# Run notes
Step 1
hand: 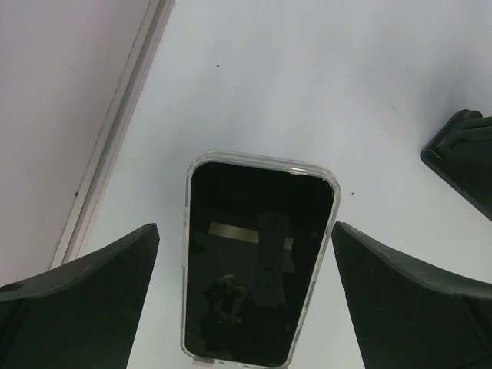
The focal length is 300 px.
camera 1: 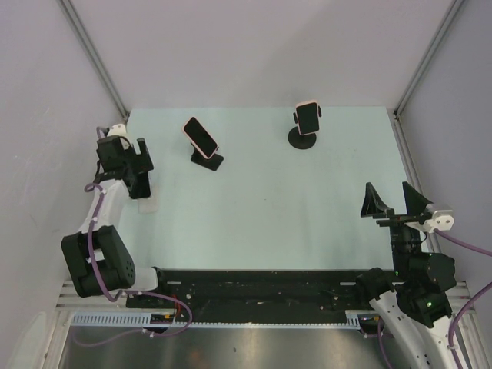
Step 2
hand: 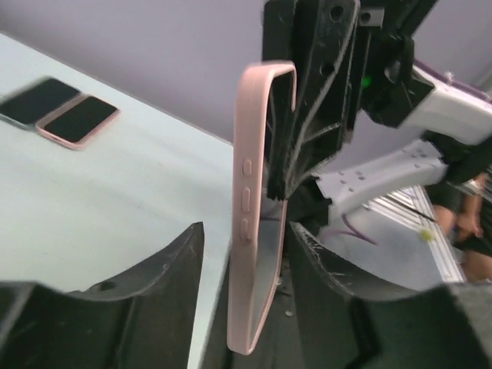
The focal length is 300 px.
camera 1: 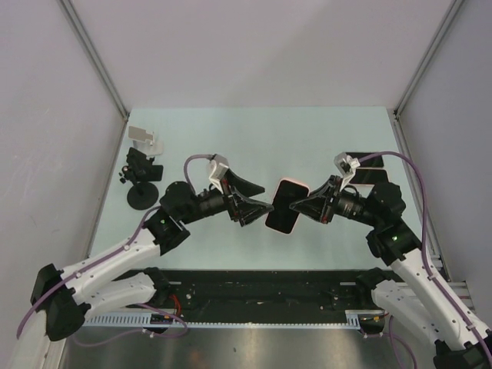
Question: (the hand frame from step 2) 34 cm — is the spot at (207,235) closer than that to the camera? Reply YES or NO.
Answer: NO

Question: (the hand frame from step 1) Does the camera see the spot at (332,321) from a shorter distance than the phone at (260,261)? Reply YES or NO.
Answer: NO

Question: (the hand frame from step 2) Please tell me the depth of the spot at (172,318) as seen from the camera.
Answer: 9.1 cm

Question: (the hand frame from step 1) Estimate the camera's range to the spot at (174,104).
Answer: 30.9 cm

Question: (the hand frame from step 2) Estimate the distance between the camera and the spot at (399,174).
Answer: 45.3 cm

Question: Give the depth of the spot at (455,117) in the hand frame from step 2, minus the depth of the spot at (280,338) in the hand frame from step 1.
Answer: 18.6 cm

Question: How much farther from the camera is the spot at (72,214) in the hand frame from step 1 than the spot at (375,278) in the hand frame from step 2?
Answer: 23.1 cm

